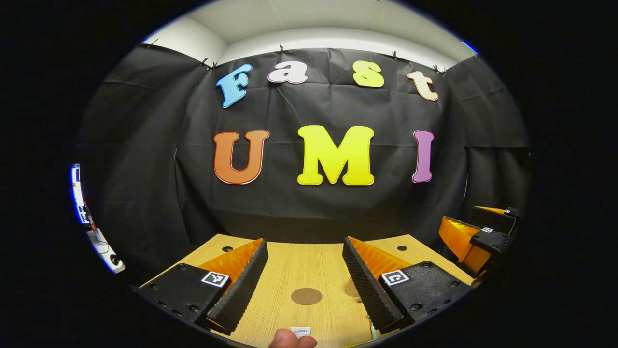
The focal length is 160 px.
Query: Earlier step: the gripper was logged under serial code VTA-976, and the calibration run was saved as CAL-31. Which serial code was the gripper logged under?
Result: The gripper was logged under serial code VTA-976.
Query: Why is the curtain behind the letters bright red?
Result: It isn't red; it's black.
Query: How far back from the lens is the point at <422, 134>? Measure in cm. Tell me briefly.
Result: 62.0 cm or so.
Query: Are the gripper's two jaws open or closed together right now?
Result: Open.
Query: What's the camera depth reading for the point at <384, 246>? Measure in cm. Tell me briefly.
Result: It's about 61.0 cm away.
Query: Could you check which is nearer to the camera, the wooden desktop seen at <289, 266> or the spot seen at <351, 289>? Tell me briefly.
Result: It's the spot seen at <351, 289>.
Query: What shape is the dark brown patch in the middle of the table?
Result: Round.
